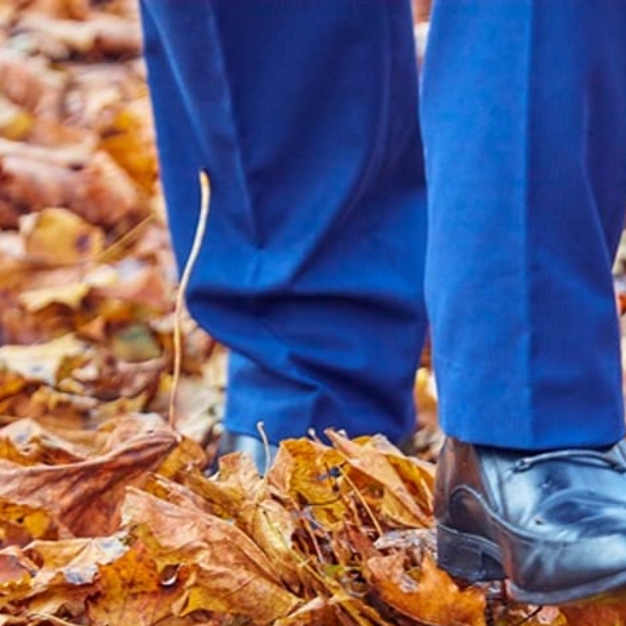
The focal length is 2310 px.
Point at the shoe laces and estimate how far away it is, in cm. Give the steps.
Location: (570, 458)
Endpoints: (513, 462), (625, 466)
Size in pixels = √((625 - 513)² + (466 - 462)²) = 112 px
Actual size ≈ 9.8 cm
Distance from the camera = focal length · actual size / size in pixels = 2310 · 9.8 / 112 = 202.1 cm
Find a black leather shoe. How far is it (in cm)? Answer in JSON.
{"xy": [562, 526], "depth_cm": 193.8}
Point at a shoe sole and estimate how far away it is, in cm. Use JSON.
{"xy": [603, 589], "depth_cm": 187.9}
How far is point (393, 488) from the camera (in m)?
2.23
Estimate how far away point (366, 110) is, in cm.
236.7
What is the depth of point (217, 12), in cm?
228.5
